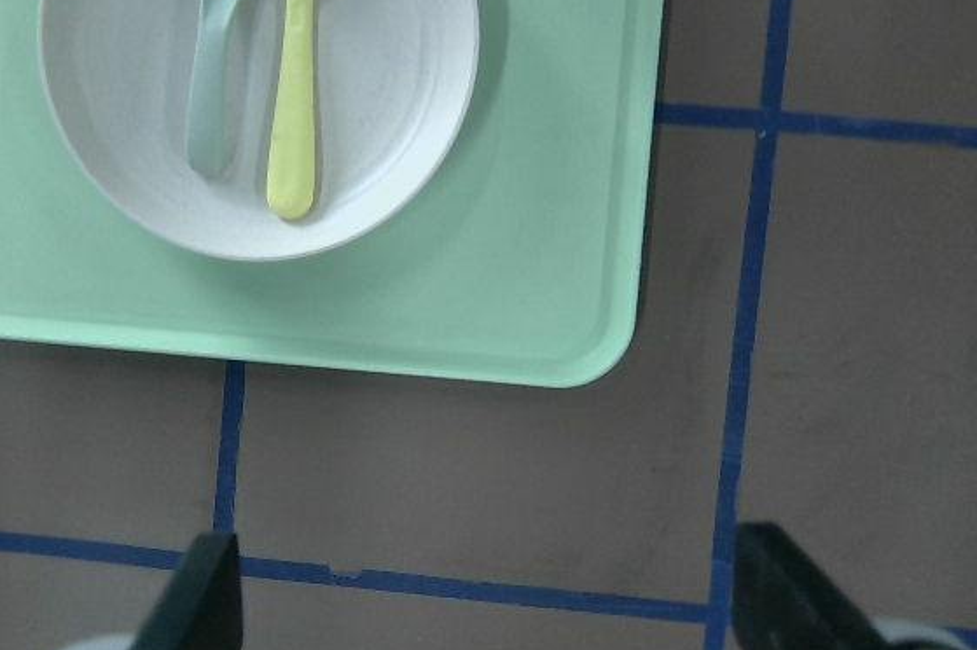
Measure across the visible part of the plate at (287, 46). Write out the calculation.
True span ≈ 19.7 cm
Endpoints: (39, 46), (478, 46)
Span in pixels = 478 − 39 = 439 px
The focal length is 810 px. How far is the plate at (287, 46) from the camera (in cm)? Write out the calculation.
Distance = focal length × true span / span in pixels = 810 × 19.7 / 439 = 36.3 cm
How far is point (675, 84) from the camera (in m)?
0.381
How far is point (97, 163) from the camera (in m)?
0.370
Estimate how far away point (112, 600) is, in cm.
40.4
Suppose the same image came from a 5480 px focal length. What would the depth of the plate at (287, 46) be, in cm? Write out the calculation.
Distance = focal length × true span / span in pixels = 5480 × 19.7 / 439 = 245.9 cm
